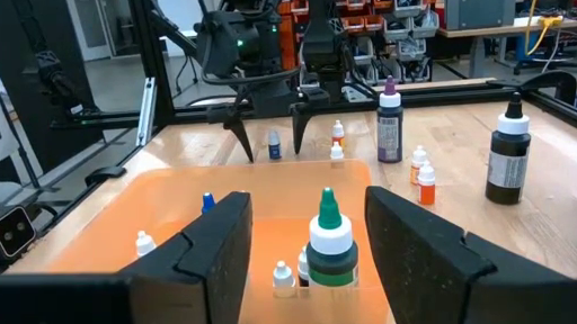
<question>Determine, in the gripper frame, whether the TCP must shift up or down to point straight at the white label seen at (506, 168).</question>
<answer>Move down.</answer>
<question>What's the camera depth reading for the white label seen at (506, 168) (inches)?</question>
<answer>I'd say 15.0 in.</answer>
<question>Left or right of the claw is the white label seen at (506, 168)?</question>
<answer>That's right.</answer>
